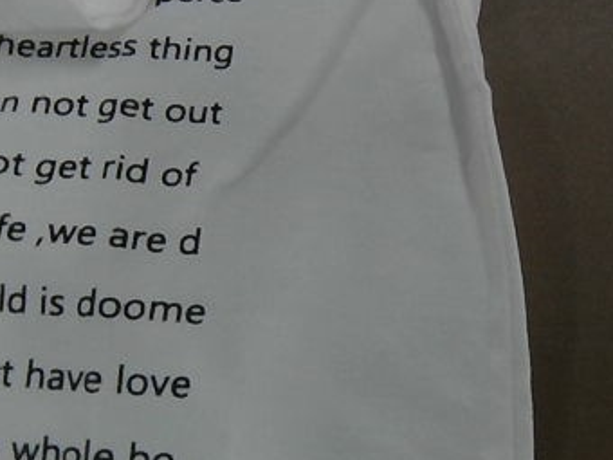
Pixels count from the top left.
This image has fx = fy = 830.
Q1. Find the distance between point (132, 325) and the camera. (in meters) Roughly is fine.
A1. 0.26

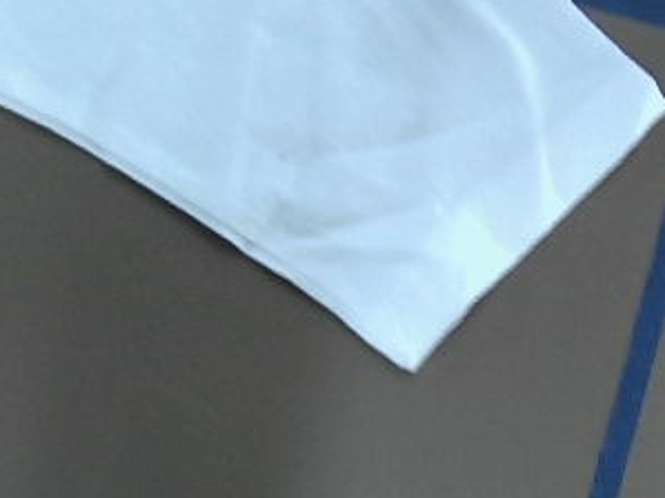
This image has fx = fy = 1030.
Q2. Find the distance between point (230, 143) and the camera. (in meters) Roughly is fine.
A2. 0.35

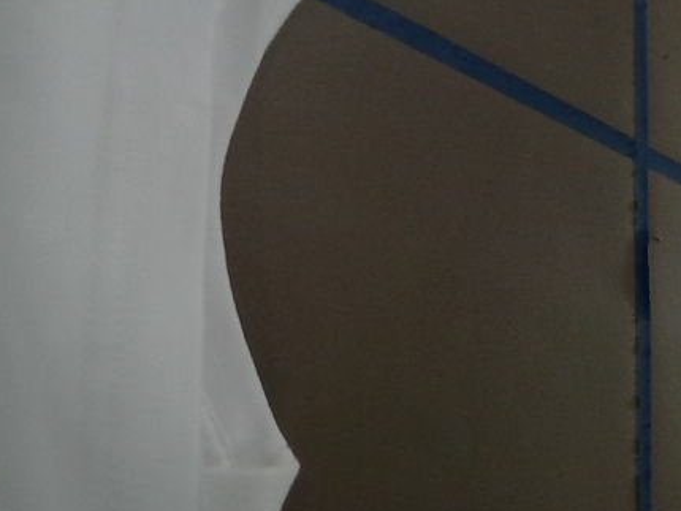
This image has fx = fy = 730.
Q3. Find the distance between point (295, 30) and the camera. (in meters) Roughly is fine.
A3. 0.23

